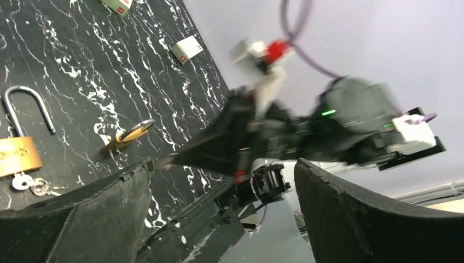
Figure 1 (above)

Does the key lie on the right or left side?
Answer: left
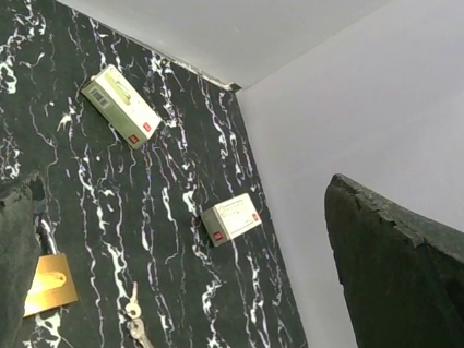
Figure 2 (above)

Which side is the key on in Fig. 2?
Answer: left
